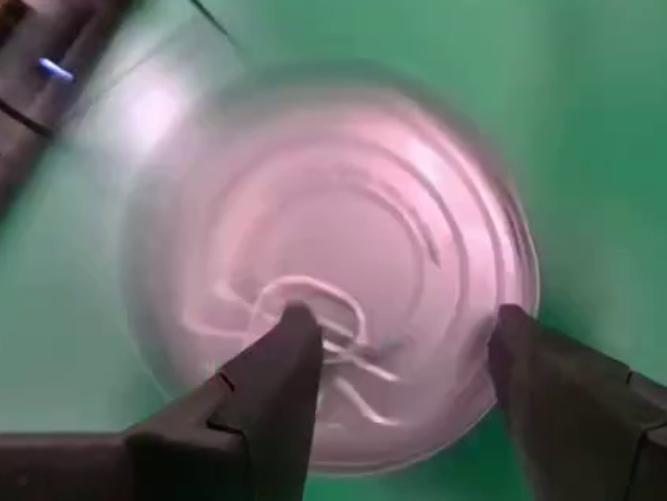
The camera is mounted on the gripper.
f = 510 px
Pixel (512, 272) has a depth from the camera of 11cm.
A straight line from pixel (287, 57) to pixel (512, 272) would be 16cm long.
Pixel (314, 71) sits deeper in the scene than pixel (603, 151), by 9cm.
